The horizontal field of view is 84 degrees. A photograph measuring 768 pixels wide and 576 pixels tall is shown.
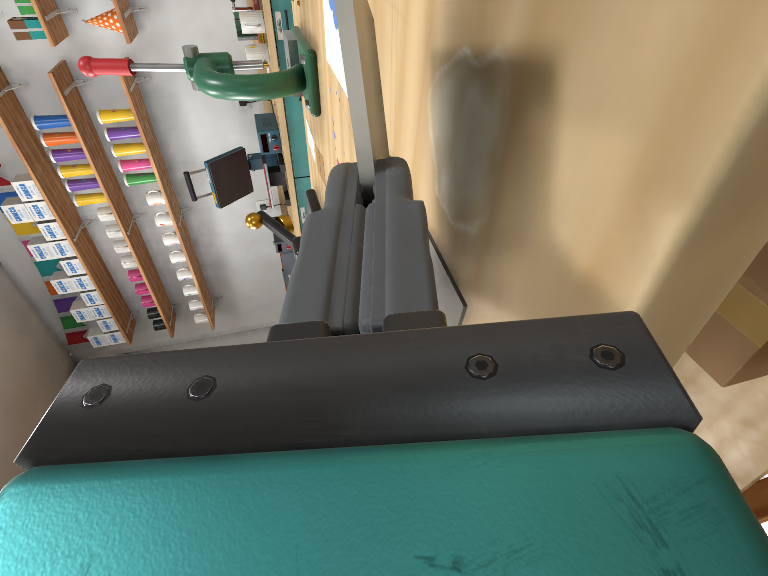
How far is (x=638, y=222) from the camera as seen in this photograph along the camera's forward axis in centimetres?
11.1

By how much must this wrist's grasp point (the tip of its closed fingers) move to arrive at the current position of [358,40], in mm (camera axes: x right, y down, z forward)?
(-4, -38, -29)

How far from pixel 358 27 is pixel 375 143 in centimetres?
3.5

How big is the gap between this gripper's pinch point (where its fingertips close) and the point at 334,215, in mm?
38

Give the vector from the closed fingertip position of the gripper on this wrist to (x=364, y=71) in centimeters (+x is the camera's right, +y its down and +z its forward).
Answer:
(-0.3, -3.4, -1.9)

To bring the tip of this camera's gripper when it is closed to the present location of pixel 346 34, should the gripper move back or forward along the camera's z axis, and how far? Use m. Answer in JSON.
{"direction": "back", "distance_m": 0.031}

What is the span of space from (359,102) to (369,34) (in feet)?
0.204

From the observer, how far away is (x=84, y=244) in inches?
99.86

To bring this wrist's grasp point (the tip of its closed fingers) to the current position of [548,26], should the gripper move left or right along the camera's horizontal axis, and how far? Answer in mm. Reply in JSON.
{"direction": "right", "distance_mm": 55}

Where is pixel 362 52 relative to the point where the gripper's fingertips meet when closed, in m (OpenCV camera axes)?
(-0.003, -0.040, -0.020)

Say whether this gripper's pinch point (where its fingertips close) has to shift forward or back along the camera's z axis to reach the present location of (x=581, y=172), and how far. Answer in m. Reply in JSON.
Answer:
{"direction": "back", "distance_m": 0.022}

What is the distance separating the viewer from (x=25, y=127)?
2121 millimetres

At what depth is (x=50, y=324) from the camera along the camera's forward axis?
2.963 meters

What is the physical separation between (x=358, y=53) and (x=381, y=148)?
54 mm

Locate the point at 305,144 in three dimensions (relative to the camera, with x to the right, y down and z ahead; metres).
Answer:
(-0.386, -0.706, 2.080)

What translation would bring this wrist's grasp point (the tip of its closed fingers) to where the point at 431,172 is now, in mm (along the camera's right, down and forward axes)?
(31, -35, 96)

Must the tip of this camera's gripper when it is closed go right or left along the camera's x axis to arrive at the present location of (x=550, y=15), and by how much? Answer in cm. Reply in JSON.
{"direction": "right", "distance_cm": 5.4}

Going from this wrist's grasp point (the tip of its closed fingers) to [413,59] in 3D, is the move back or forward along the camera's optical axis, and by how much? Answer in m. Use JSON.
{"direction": "forward", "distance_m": 0.093}

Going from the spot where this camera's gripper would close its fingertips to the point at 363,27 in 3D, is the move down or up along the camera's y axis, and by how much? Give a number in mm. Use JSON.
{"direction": "up", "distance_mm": 55}

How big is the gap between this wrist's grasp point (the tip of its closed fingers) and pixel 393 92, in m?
0.171
